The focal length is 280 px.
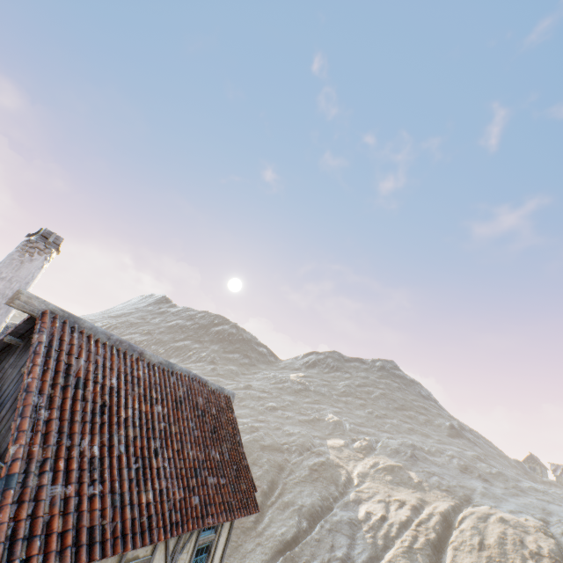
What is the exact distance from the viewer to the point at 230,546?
2434 cm

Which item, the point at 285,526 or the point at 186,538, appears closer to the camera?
the point at 186,538

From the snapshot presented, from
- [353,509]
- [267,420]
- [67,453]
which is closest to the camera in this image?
[67,453]

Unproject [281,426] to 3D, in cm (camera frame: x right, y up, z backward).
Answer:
(8, -2663, -5181)

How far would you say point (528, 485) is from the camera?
4938 cm

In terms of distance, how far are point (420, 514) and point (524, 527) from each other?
1010cm

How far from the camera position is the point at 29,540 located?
337cm

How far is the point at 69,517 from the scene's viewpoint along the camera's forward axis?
3.86 metres

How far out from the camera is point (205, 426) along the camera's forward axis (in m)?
8.36

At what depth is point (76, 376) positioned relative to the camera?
5.22 meters

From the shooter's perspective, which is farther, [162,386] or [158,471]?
[162,386]

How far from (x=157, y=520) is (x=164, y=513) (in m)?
0.22

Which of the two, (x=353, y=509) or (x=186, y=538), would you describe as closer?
(x=186, y=538)

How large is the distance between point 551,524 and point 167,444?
51.8 m

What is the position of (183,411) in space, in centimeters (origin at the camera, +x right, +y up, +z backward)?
(-269, -355, -771)

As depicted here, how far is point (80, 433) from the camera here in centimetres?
476

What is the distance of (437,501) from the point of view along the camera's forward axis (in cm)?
3541

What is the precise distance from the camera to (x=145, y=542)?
4680 mm

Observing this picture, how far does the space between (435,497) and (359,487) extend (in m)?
9.89

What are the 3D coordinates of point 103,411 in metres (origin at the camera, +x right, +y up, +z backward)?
(-3.40, -2.48, -5.38)

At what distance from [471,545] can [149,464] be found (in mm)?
36501

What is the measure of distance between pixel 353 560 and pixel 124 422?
3010 cm

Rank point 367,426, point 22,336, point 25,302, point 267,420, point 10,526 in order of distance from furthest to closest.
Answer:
point 367,426 → point 267,420 → point 22,336 → point 25,302 → point 10,526
